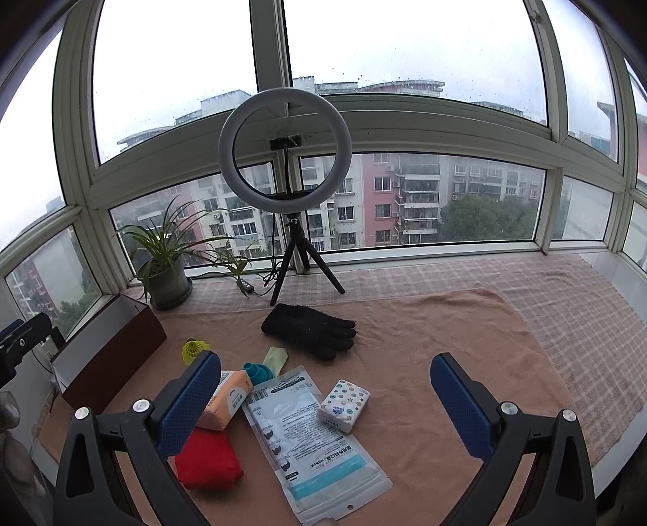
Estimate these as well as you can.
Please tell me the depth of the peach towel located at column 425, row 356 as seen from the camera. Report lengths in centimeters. 40.8
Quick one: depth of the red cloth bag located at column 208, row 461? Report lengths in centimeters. 23.8
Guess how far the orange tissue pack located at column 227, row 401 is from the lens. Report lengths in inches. 11.9
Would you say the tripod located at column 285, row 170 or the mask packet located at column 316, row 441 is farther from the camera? tripod
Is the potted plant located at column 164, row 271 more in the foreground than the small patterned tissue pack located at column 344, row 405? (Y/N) N.
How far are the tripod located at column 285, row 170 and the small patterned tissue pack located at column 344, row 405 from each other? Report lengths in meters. 0.507
